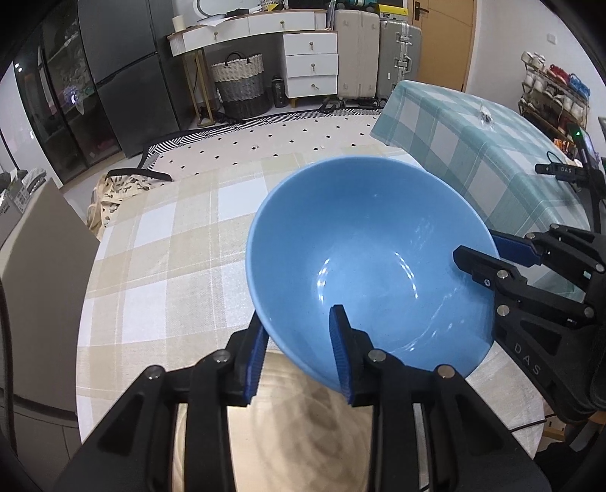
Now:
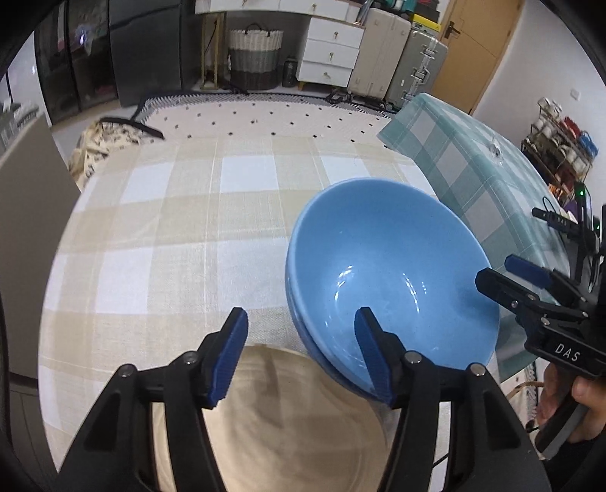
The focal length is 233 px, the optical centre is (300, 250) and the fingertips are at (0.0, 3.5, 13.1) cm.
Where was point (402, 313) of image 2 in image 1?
[397, 294]
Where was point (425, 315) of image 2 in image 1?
[422, 293]
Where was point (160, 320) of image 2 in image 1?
[177, 342]
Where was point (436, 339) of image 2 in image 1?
[435, 319]
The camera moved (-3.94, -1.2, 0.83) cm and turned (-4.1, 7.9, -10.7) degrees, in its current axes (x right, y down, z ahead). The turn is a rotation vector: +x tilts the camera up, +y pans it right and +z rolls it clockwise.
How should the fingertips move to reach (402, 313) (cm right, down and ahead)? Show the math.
In image 1: (397, 294)
Lens distortion: too large to triangulate
Estimated depth ≈ 18.5 cm
Right of the camera ≈ 8.9 cm
Down from the camera ≈ 5.5 cm
Offset = (right, down, depth) − fingertips = (8.9, 5.5, 18.5) − (0.0, 3.5, 13.1) = (8.9, 2.0, 5.4) cm
Between the fingers? no
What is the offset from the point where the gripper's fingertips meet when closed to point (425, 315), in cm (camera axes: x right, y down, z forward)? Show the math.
In image 1: (422, 293)
Lens distortion: too large to triangulate
Estimated depth ≈ 18.0 cm
Right of the camera ≈ 11.1 cm
Down from the camera ≈ 5.8 cm
Offset = (right, down, depth) − fingertips = (11.1, 5.8, 18.0) − (0.0, 3.5, 13.1) = (11.1, 2.3, 4.9) cm
Between the fingers? no
